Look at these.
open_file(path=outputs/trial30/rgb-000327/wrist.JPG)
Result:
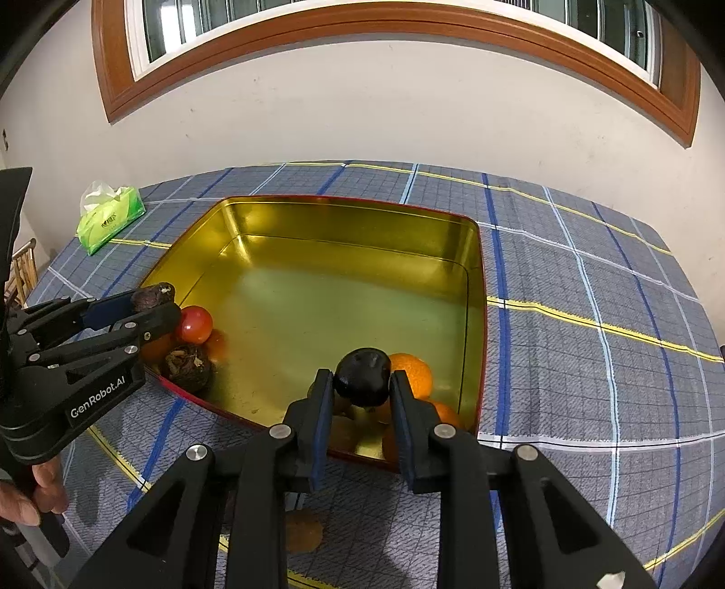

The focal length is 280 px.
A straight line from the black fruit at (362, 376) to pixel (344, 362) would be 12mm long.
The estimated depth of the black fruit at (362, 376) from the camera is 109mm.
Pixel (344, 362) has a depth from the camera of 117mm.
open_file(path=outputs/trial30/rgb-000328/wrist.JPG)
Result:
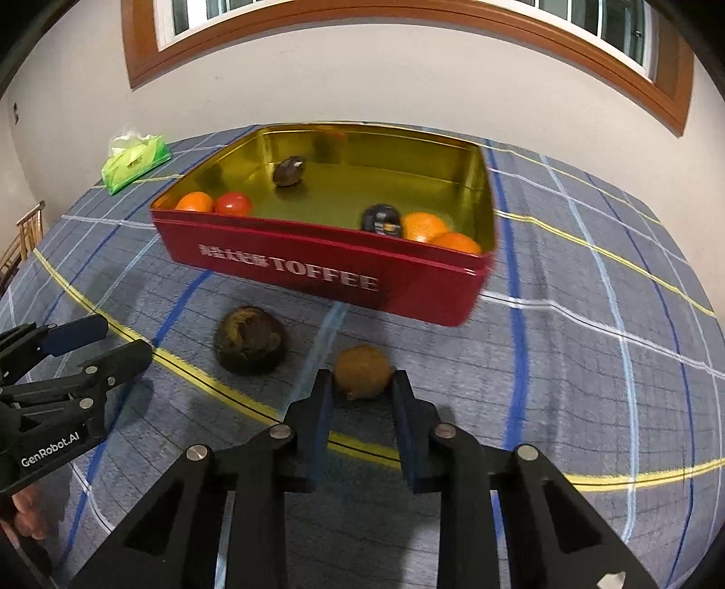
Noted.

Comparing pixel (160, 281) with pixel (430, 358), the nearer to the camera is pixel (430, 358).
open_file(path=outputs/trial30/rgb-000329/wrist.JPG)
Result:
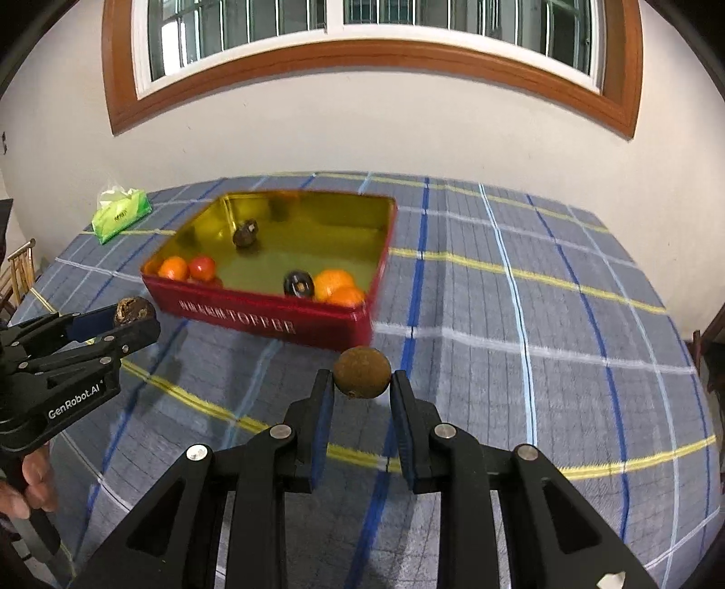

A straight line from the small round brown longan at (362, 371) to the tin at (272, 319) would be 112mm long.
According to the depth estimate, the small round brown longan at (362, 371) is 112mm from the camera.
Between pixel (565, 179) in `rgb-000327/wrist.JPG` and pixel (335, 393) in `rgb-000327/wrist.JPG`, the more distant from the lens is pixel (565, 179) in `rgb-000327/wrist.JPG`.
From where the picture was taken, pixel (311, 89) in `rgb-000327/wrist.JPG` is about 400mm away.
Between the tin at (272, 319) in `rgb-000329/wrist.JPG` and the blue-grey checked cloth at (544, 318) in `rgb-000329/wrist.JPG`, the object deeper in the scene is the blue-grey checked cloth.
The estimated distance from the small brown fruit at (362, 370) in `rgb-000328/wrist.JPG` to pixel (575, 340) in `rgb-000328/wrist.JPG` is 138mm.
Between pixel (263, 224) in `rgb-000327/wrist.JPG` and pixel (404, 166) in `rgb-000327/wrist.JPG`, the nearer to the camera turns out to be pixel (263, 224) in `rgb-000327/wrist.JPG`.
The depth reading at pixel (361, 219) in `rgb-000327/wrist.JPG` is 221mm.
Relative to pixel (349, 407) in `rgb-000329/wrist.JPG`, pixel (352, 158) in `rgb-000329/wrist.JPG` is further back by 396mm.
